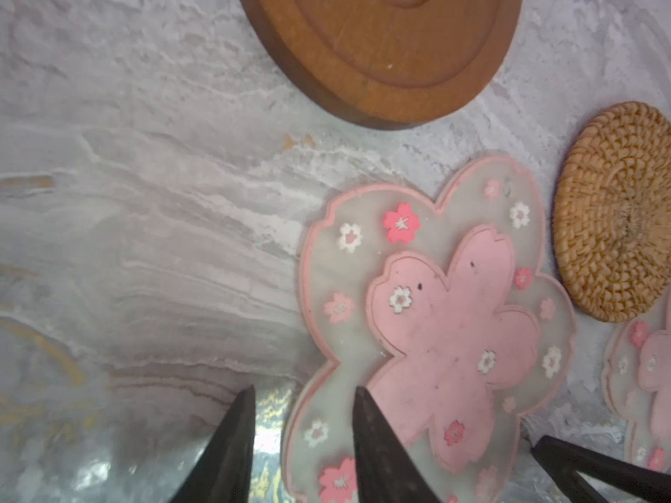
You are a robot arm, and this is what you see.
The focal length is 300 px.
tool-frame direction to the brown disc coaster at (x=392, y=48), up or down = up
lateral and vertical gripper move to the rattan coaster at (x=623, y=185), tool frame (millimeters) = right by 164, then up by 41
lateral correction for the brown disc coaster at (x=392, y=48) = right
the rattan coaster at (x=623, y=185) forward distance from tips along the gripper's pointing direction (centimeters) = 8.4
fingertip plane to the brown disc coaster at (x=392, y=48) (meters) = 0.050
